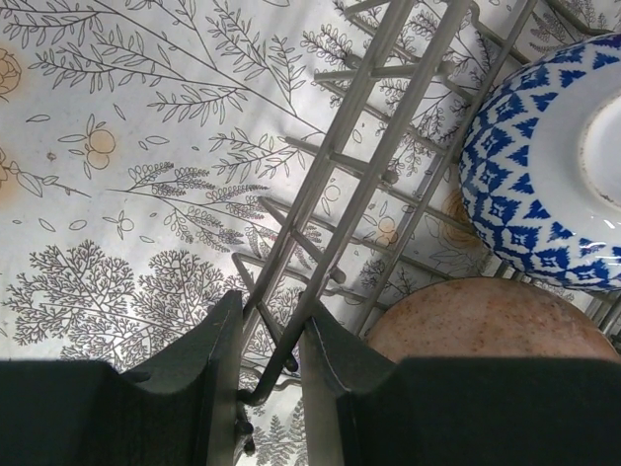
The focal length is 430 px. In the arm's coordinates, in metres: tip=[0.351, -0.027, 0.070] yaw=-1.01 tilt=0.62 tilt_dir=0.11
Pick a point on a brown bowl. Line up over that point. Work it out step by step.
Brown bowl: at (470, 316)
Spot straight below the gripper: (237, 242)
Error right in the image ≈ 0.091 m
Error up in the image ≈ -0.025 m
Image right, in the arm's axes = (cos(yaw), sin(yaw)) = (cos(-1.01), sin(-1.01)) = (0.532, -0.847)
Image up, in the arm's axes = (-sin(yaw), cos(yaw)) = (0.847, 0.532)
Move = error right * image right + error up * image up = 0.091 * (0.532, -0.847) + (-0.025) * (0.847, 0.532) = (0.027, -0.090) m
New position = tip + move = (0.351, -0.027) + (0.027, -0.090) = (0.378, -0.117) m
Distance to move = sqrt(0.027^2 + (-0.090)^2) = 0.094 m
Lined up before the move (within 0.02 m)? 0.094 >= 0.02, so no
